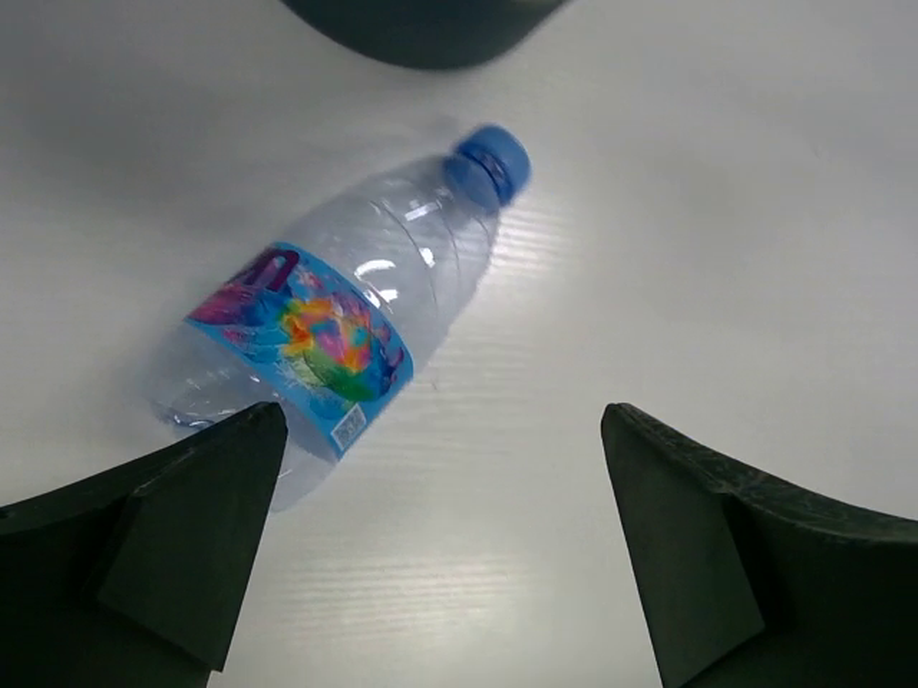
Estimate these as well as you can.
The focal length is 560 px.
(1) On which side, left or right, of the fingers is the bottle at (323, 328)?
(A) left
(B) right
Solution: A
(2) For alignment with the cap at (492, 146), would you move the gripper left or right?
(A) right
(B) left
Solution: A
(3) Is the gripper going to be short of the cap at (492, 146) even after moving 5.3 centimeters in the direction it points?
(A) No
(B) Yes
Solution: B
